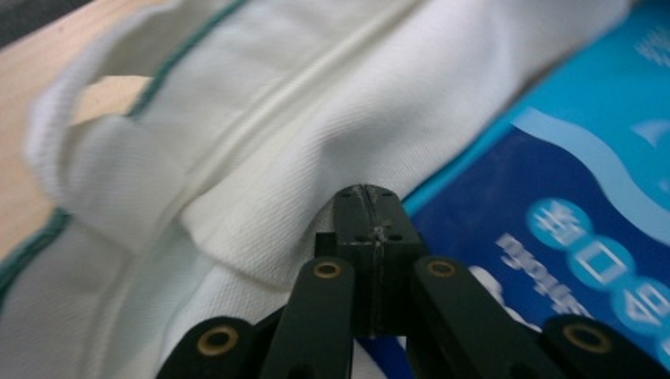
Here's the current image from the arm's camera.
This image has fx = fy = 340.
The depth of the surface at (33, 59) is 0.236 m.
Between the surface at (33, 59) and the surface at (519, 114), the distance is 0.303 m.
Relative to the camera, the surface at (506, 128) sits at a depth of 0.118 m.
